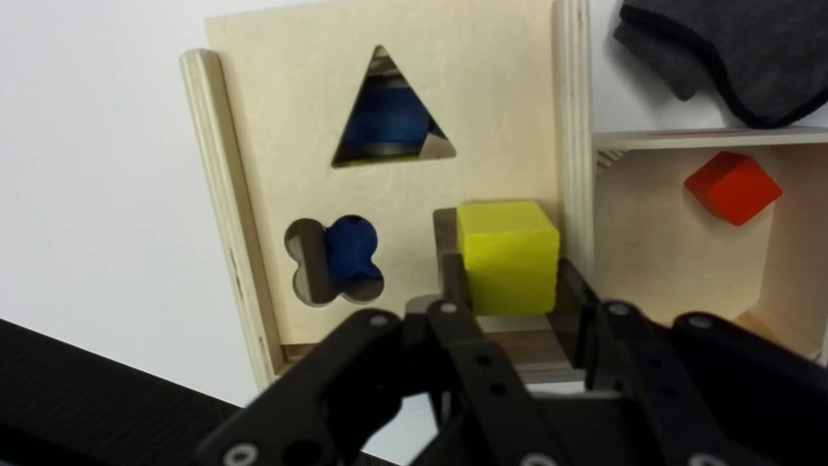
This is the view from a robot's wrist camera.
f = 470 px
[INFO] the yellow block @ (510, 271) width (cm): 3
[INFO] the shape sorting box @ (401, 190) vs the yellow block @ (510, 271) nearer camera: yellow block
